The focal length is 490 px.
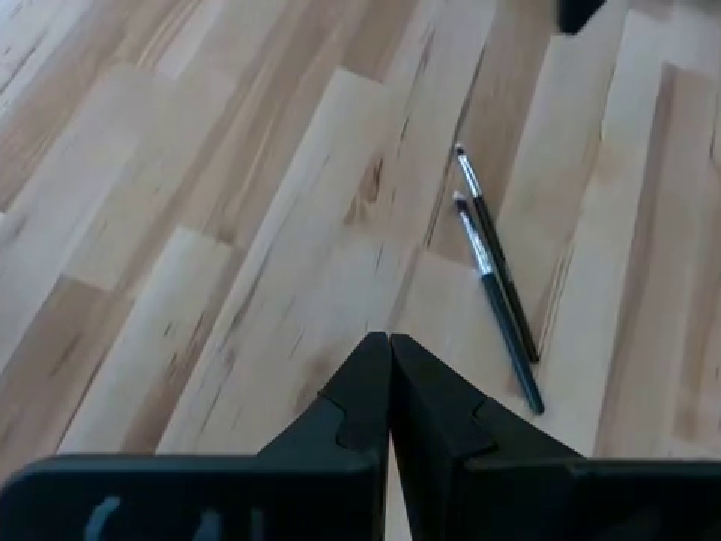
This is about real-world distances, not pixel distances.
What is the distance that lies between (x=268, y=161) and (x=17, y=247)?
0.15 meters

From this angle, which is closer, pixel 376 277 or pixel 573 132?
pixel 376 277

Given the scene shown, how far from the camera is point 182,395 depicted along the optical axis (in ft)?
0.82

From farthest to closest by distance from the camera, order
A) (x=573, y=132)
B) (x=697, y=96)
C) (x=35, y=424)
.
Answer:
1. (x=697, y=96)
2. (x=573, y=132)
3. (x=35, y=424)

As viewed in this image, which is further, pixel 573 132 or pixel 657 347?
pixel 573 132

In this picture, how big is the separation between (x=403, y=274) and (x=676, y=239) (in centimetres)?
18.7

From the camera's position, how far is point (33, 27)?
0.30 meters

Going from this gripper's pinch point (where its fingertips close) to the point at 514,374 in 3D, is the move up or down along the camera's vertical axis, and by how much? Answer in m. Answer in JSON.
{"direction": "down", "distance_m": 0.039}

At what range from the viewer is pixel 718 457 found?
280 mm

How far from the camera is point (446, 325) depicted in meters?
0.28

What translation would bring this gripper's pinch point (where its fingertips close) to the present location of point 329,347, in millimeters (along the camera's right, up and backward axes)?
(-25, -23, -159)

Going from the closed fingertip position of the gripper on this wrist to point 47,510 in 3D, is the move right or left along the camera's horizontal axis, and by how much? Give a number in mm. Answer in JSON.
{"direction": "left", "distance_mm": 31}

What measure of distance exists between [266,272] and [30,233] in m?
0.13

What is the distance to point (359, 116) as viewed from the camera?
0.32 metres

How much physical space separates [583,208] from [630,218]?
0.03 m

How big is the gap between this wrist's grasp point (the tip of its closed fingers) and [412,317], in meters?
0.17

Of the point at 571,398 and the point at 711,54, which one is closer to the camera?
the point at 571,398

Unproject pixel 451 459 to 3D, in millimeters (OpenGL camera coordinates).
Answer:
(12, -25, -64)

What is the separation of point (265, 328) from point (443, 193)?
138 millimetres

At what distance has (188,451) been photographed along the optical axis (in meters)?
0.24

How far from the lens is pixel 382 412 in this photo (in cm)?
6.9

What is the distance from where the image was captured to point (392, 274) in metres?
0.29

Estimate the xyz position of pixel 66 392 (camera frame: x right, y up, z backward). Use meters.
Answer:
(-0.149, -0.062, -0.242)

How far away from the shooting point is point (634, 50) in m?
0.37

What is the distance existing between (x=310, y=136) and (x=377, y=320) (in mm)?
124

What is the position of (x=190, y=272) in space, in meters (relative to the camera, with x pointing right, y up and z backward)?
(-0.095, -0.001, -0.270)

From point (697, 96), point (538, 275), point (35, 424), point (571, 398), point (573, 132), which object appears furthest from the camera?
point (697, 96)
